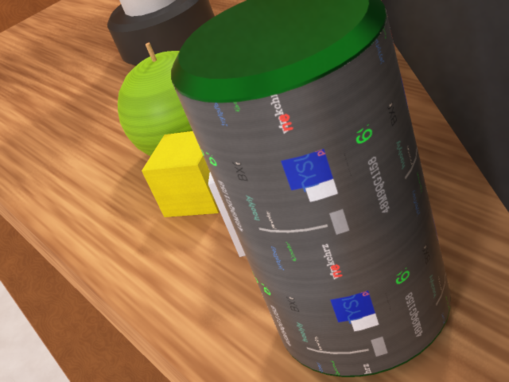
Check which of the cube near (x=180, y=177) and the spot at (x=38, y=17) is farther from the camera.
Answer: the spot at (x=38, y=17)
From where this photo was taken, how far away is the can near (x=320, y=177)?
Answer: 20.7 cm
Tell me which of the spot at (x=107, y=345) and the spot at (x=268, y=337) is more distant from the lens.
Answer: the spot at (x=107, y=345)
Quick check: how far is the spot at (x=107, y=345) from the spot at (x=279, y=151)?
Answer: 78.8 cm
